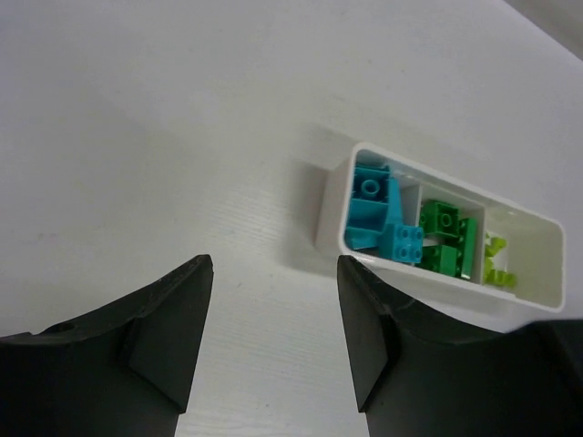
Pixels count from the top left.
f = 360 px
Query: How far must the jaws travel forward to reach the level of the green brick seen at (465, 243)?
Result: Roughly 12.8 cm.
Query: left or right of the jaws: the green brick seen at (465, 243)
Result: That's right.
